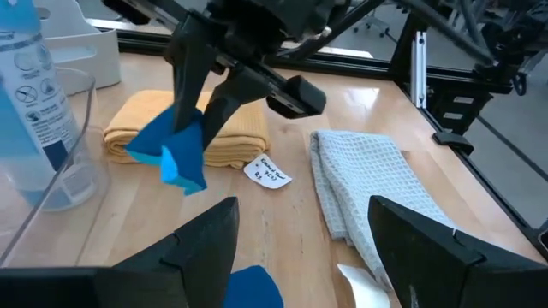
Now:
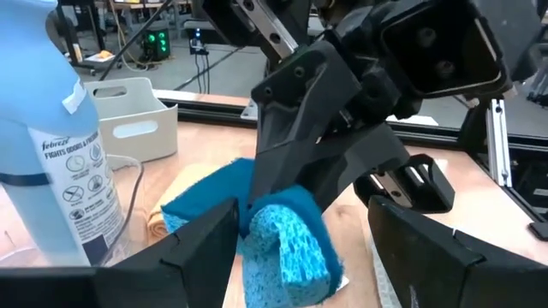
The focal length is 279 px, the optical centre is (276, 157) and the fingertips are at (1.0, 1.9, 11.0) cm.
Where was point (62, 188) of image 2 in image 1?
[14, 87]
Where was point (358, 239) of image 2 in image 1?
[300, 150]
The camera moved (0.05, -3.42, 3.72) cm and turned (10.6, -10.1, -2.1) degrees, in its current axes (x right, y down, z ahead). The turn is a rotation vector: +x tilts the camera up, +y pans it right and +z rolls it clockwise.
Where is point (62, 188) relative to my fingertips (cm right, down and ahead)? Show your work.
Same point in image 1: (14, 87)
Lens distortion: small
Corrected for the turn = (14, 87) rotated by (-10.6, 10.1, 2.1) degrees = (101, 138)
Parallax in y = 138 - 188 = -50 px
Pixels from centre = 138 - 157 = -19 px
Depth = (focal length * move down - pixels from centre * move ahead) / parallax = (279 * (-3.42) - (-19) * 3.72) / (-50) = (-954.18 - (-70.68)) / (-50) = -883.5 / (-50) = 17.7 cm
Right of the camera ≈ -13.8 cm
Down from the camera ≈ 2.0 cm
Offset = (right, down, depth) - fingertips = (-13.8, 2.0, 17.7) - (1.0, 1.9, 11.0) = (-14.8, 0.1, 6.7) cm
Between the fingers? no
